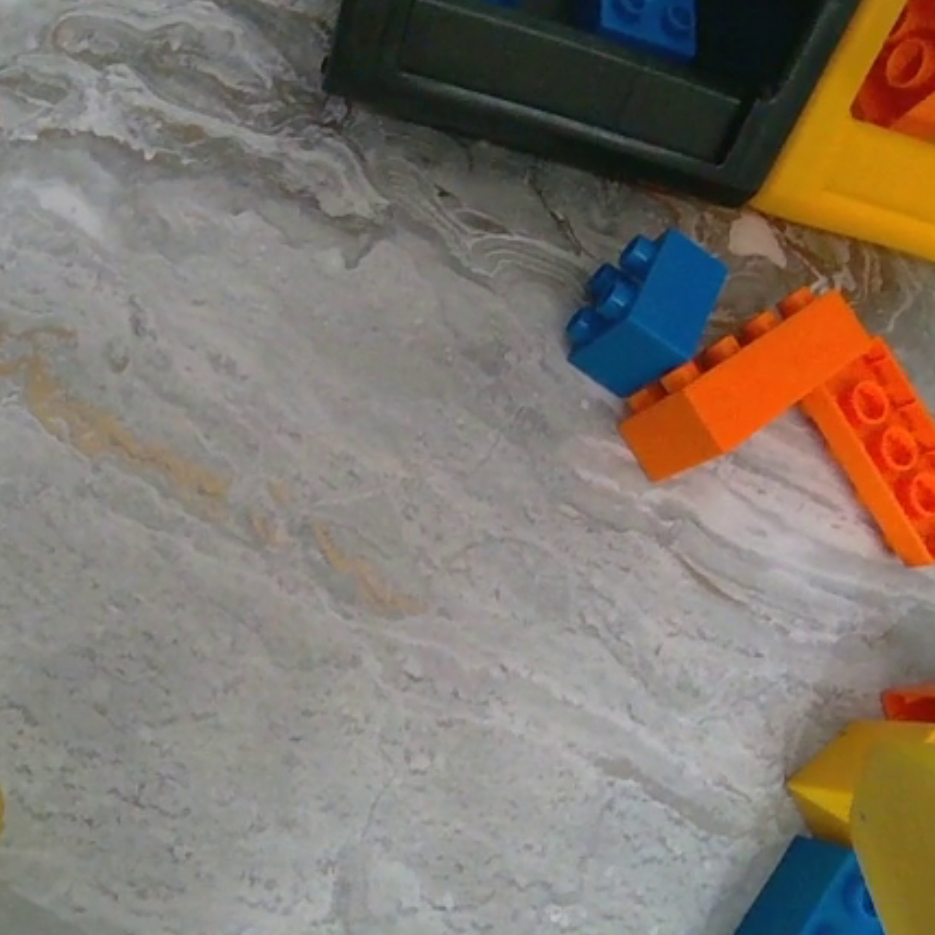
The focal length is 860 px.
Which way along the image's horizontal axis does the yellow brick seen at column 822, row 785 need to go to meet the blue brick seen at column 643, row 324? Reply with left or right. left
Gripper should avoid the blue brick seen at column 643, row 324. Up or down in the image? down
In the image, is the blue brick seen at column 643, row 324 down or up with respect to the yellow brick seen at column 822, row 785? up
